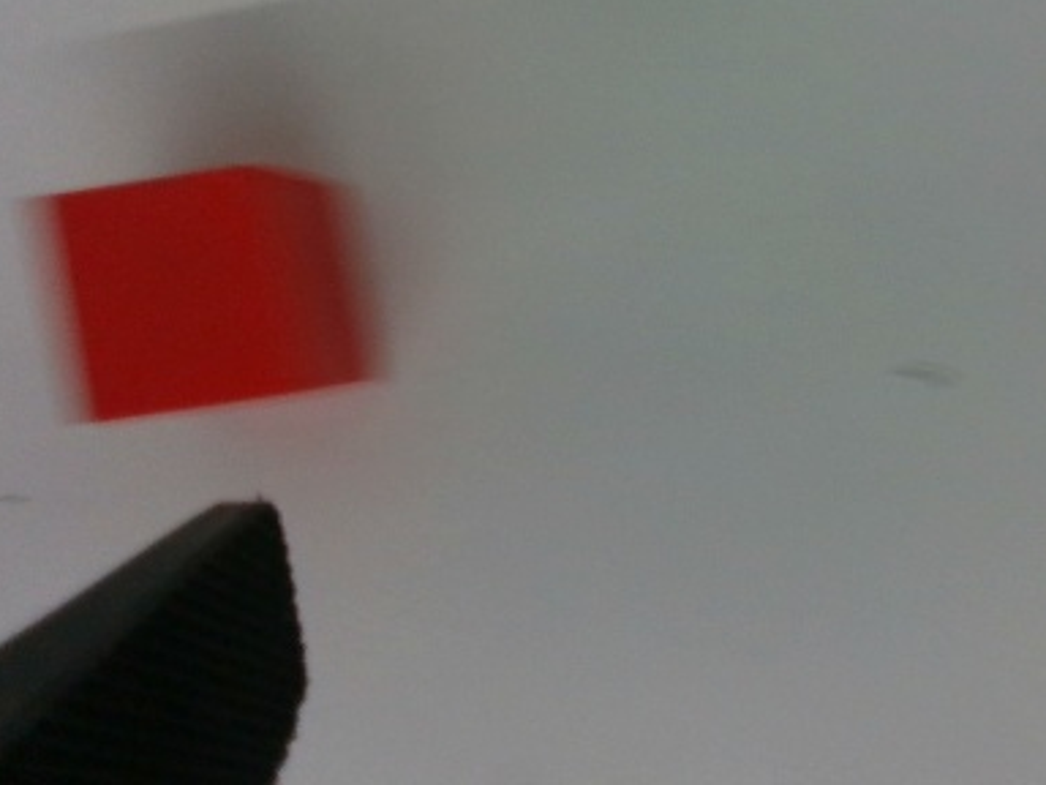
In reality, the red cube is 4.9 centimeters wide.
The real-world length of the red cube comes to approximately 7.0 centimeters.
